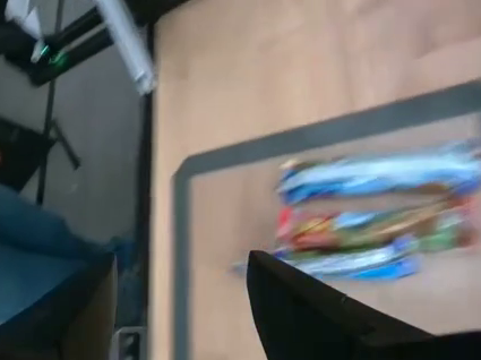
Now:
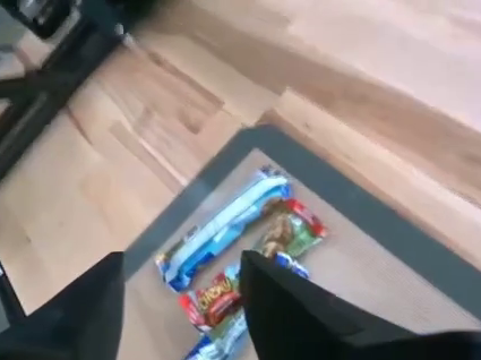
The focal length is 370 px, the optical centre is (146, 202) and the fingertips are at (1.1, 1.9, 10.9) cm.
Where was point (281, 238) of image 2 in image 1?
[420, 225]
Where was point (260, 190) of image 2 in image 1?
[438, 166]
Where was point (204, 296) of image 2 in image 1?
[303, 223]
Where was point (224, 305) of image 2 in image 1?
[317, 242]
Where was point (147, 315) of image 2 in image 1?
[246, 203]
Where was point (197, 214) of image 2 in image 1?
[359, 144]
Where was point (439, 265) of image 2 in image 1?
out of view
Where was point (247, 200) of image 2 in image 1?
[417, 166]
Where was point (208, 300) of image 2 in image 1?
[306, 228]
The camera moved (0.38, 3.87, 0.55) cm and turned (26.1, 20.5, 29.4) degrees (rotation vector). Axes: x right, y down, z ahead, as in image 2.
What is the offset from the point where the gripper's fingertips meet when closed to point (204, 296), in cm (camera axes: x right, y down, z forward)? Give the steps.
In image 1: (303, 223)
Lens distortion: small
Corrected for the turn = (303, 223) rotated by (-26.1, -20.5, -29.4) degrees = (206, 341)
Disparity in y = 341 − 296 = 45 px
Pixels from centre = 341 − 202 = 139 px
Depth = (focal length × move down − pixels from centre × move ahead) ÷ disparity = (370 × 3.87 − 139 × 0.55) ÷ 45 = (1431.9 − 76.45) ÷ 45 = 1355.45 ÷ 45 = 30.1 cm
Right of the camera = (x − centre x) × depth ÷ focal length = (204 − 146) × 30.1 ÷ 370 = 4.7 cm
Down from the camera = (y − centre y) × depth ÷ focal length = (296 − 202) × 30.1 ÷ 370 = 7.6 cm
From the fingertips = (right, down, depth) − fingertips = (4.7, 7.6, 30.1) − (1.1, 1.9, 10.9) = (3.6, 5.7, 19.2) cm
Between the fingers? no
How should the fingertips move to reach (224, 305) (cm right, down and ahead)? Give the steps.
In image 1: (317, 242)
Lens distortion: small
Corrected for the turn = (317, 242) rotated by (-26.1, -20.5, -29.4) degrees = (228, 351)
Disparity in y = 351 − 305 = 46 px
Pixels from centre = 351 − 202 = 149 px
Depth = (focal length × move down − pixels from centre × move ahead) ÷ disparity = (370 × 3.87 − 149 × 0.55) ÷ 46 = (1431.9 − 81.95) ÷ 46 = 1349.95 ÷ 46 = 29.3 cm
Right of the camera = (x − centre x) × depth ÷ focal length = (224 − 146) × 29.3 ÷ 370 = 6.2 cm
Down from the camera = (y − centre y) × depth ÷ focal length = (305 − 202) × 29.3 ÷ 370 = 8.2 cm
From the fingertips = (right, down, depth) − fingertips = (6.2, 8.2, 29.3) − (1.1, 1.9, 10.9) = (5.1, 6.3, 18.4) cm
Between the fingers? no
